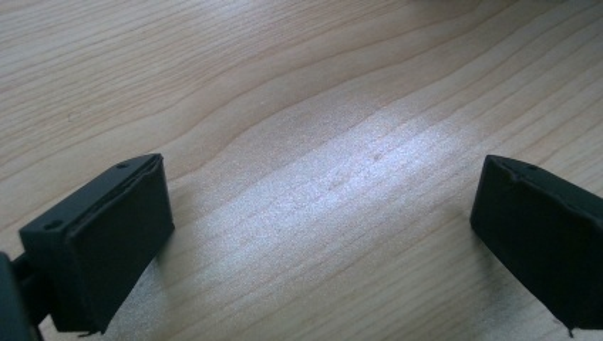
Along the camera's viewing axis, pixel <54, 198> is 3.9 inches out.
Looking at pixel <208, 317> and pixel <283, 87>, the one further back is pixel <283, 87>.
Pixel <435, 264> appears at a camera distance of 3.8 inches.
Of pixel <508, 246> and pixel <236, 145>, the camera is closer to pixel <508, 246>.
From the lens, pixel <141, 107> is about 4.5 inches away.
